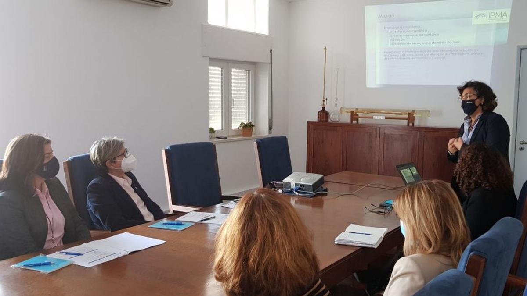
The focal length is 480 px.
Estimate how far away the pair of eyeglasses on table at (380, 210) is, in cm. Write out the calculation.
Edge pixels: (364, 207), (392, 211)
Real span across the view ~ 16.6 cm
Apparent span = sqrt((392 - 364)**2 + (211 - 207)**2) = 28 px
Distance = focal length * real span / apparent span = 480 * 16.6 / 28 = 284.6 cm
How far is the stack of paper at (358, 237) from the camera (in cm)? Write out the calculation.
Edge pixels: (334, 243), (387, 229)
Real span across the view ~ 26.3 cm
Apparent span = sqrt((387 - 334)**2 + (243 - 229)**2) = 55 px
Distance = focal length * real span / apparent span = 480 * 26.3 / 55 = 229.5 cm
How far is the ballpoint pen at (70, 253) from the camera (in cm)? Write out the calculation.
Edge pixels: (59, 252), (83, 255)
Real span across the view ~ 9.8 cm
Apparent span = sqrt((83 - 59)**2 + (255 - 252)**2) = 24 px
Distance = focal length * real span / apparent span = 480 * 9.8 / 24 = 196.0 cm
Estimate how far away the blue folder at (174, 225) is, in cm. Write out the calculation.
Edge pixels: (148, 227), (194, 223)
Real span across the view ~ 24.0 cm
Apparent span = sqrt((194 - 148)**2 + (227 - 223)**2) = 46 px
Distance = focal length * real span / apparent span = 480 * 24.0 / 46 = 250.4 cm
